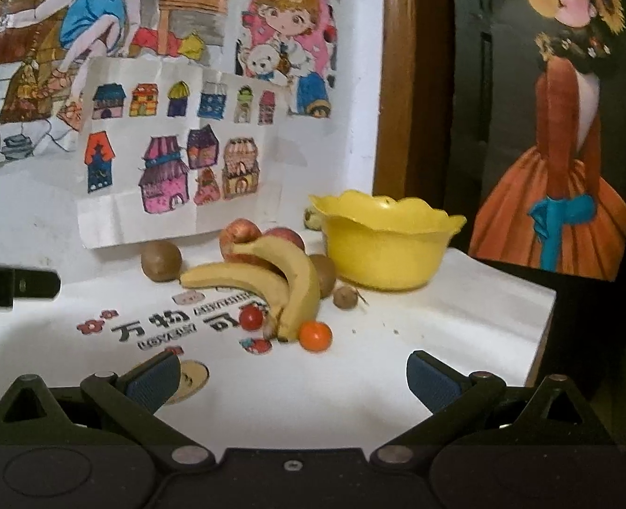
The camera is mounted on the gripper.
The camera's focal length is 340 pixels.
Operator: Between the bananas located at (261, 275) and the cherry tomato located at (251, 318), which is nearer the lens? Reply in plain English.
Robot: The cherry tomato is nearer.
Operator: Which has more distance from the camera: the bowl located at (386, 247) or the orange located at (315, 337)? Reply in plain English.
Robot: The bowl, I'd say.
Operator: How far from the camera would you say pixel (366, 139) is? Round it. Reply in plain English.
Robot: Looks like 76cm.
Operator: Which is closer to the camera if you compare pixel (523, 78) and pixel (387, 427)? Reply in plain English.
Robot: It looks like pixel (387, 427) is nearer.
